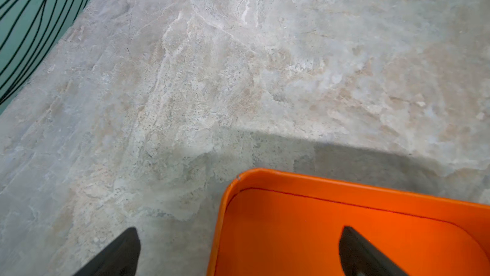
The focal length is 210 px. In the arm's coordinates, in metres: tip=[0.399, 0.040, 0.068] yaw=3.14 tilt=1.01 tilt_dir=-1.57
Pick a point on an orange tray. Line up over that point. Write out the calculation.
Orange tray: at (466, 248)
Going straight down, the gripper lands at: (238, 241)
Error right in the picture: about 0.158 m
Error up in the picture: about -0.006 m
Picture right, in the arm's axes = (cos(yaw), sin(yaw)) = (cos(3.14), sin(3.14)) = (-1.000, 0.002)
Picture up, in the arm's axes = (-sin(yaw), cos(yaw)) = (-0.002, -1.000)
Move = error right * picture right + error up * picture up = 0.158 * (-1.000, 0.002) + (-0.006) * (-0.002, -1.000) = (-0.158, 0.006) m
Goal = tip + move = (0.399, 0.040) + (-0.158, 0.006) = (0.241, 0.046) m
Distance to move = sqrt((-0.158)^2 + 0.006^2) = 0.158 m
Lined up to begin with (within 0.02 m)? 0.158 >= 0.02, so no
